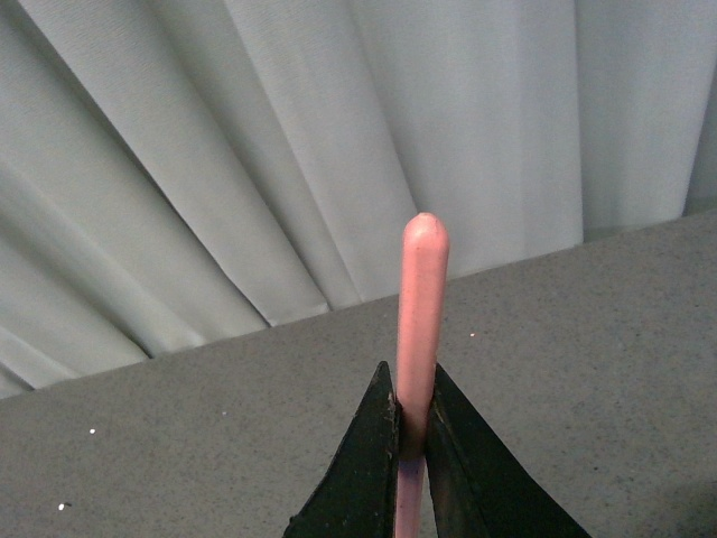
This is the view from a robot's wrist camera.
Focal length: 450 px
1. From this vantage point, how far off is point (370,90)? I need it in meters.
0.369 m
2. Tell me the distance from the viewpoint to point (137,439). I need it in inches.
20.5 in
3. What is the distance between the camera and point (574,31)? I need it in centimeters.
35.5 cm
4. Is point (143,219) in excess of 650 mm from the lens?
nope
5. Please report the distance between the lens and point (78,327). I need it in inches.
22.0 in
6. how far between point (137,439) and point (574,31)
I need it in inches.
23.9 in
